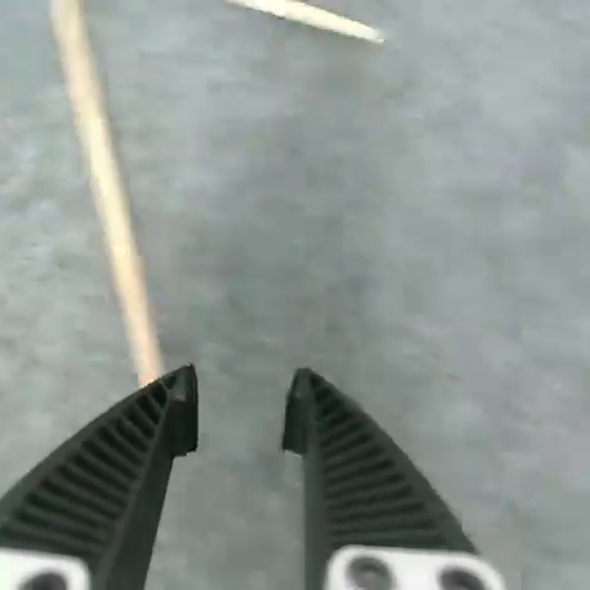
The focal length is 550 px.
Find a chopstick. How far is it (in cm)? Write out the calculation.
Position in the image: (110, 209)
Opposite edges: (92, 194), (123, 186)
Size in the image = √((123 - 92)² + (194 - 186)²) = 32 px
Physical size ≈ 1.0 cm
Distance = focal length × physical size / size in the image = 550 × 1.0 / 32 = 17.2 cm
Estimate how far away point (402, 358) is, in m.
0.153
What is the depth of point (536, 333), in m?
0.151
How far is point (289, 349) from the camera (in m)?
0.156
